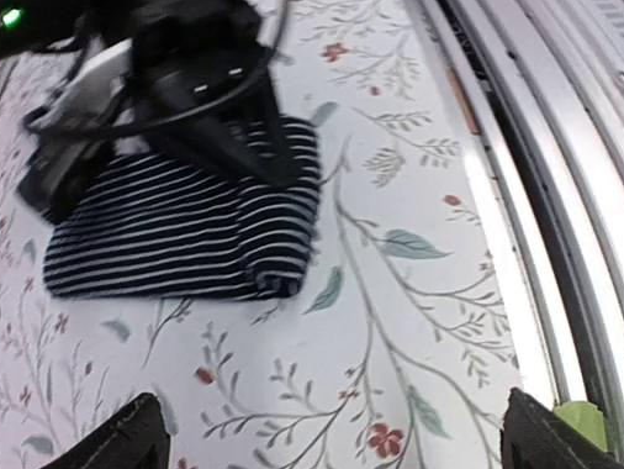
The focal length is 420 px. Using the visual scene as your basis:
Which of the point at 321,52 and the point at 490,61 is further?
the point at 321,52

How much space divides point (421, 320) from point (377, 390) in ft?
0.12

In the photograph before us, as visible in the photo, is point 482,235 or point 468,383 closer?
point 468,383

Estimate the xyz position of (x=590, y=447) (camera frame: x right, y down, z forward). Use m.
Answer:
(0.053, 0.043, 0.063)

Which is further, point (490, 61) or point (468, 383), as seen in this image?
point (490, 61)

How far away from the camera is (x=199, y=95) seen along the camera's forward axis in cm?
18.7

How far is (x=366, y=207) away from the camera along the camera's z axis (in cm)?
21.7

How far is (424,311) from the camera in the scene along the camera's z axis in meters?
0.19

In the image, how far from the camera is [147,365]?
21.7 centimetres

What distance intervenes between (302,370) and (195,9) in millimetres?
178

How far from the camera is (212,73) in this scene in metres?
0.19

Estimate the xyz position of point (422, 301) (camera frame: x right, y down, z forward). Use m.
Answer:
(0.051, 0.032, 0.190)

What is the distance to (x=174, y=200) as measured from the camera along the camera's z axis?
0.778 feet

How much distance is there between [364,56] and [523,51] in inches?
4.16

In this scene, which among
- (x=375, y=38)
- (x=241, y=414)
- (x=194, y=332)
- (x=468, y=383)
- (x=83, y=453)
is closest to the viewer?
(x=83, y=453)

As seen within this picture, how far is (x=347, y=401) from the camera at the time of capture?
0.599 feet

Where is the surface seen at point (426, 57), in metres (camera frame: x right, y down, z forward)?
(0.073, -0.113, 0.246)

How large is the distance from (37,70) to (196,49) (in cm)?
35.4

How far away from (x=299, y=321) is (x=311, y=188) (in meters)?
0.07

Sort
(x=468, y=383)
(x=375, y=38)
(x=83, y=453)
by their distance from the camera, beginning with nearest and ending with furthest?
(x=83, y=453) → (x=468, y=383) → (x=375, y=38)

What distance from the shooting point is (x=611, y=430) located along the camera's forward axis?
14.9 cm

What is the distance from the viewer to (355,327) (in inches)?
7.67

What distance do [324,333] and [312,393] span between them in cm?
2.9
